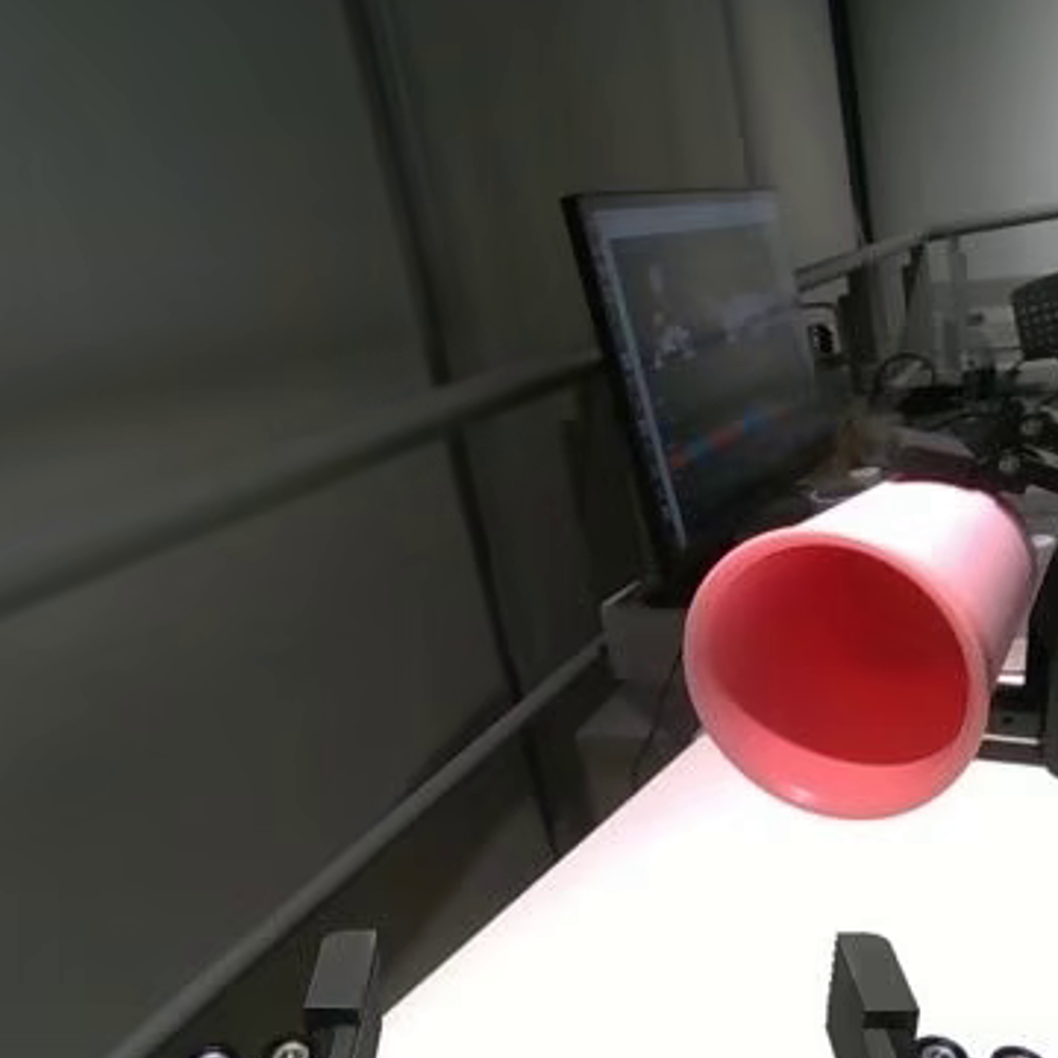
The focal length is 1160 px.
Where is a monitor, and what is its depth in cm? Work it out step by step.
Pixel: (689, 280)
Edges: (668, 196), (751, 508)
Size in the image = sqrt((751 - 668)^2 + (508 - 196)^2) = 323 px
True size: about 34.5 cm
Distance = focal length * true size / size in the image = 1160 * 34.5 / 323 = 123.9 cm
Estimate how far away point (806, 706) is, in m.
0.282
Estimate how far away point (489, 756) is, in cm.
121.0
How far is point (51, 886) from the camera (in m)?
0.964
